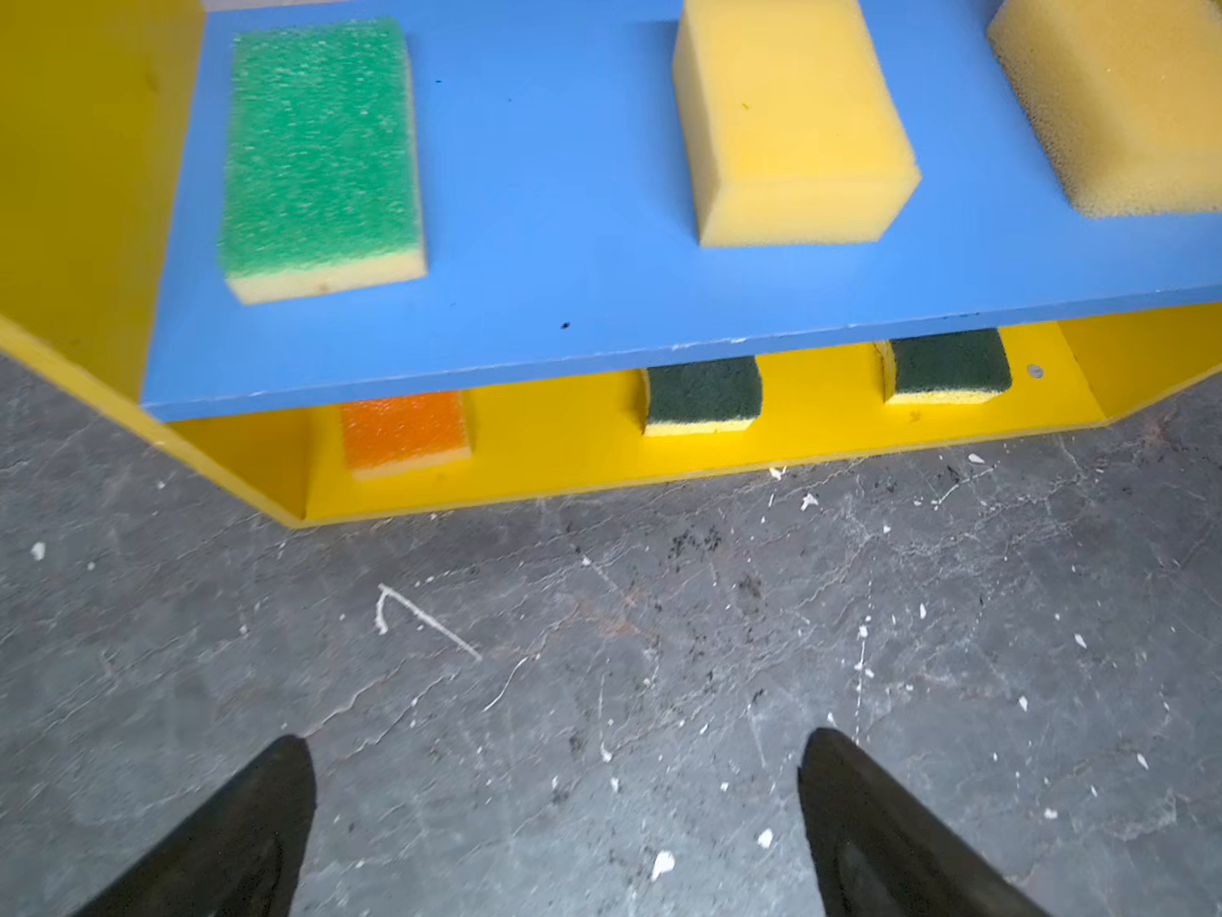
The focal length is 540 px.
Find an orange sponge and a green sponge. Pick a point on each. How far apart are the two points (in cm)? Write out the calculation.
Orange sponge: at (403, 430), depth ≈ 30.8 cm
Green sponge: at (322, 152), depth ≈ 20.1 cm
Offset across the image ≈ 9.0 cm
Depth offset = 30.8 - 20.1 = 10.7 cm
Total distance = sqrt(offset across the image^2 + depth offset^2) = sqrt(9.0^2 + 10.7^2) = 14.0 cm
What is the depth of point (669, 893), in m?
0.259
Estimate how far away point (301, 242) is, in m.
0.188
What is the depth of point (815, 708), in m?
0.287
